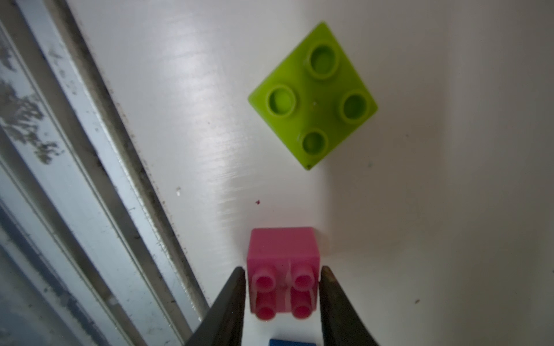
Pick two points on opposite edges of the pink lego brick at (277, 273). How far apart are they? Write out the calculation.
Real size ≈ 3.1 cm
Edge pixels: (247, 274), (318, 272)
Apparent size = √((318 − 247)² + (274 − 272)²) = 71 px
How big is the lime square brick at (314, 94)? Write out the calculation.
Real size ≈ 3.3 cm
Edge pixels: (284, 60), (349, 134)
Apparent size = √((349 − 284)² + (134 − 60)²) = 98 px
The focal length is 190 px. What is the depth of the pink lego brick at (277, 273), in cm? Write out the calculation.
Distance from the camera = focal length × real size / apparent size = 190 × 3.1 / 71 = 8.3 cm
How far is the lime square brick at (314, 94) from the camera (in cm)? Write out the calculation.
Distance from the camera = focal length × real size / apparent size = 190 × 3.3 / 98 = 6.4 cm
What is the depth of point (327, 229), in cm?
10.7
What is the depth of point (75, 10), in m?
0.069
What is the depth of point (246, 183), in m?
0.094
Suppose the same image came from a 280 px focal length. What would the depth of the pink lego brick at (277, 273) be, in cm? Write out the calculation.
Distance from the camera = focal length × real size / apparent size = 280 × 3.1 / 71 = 12.2 cm
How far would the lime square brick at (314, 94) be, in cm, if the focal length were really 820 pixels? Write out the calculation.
Distance from the camera = focal length × real size / apparent size = 820 × 3.3 / 98 = 27.6 cm
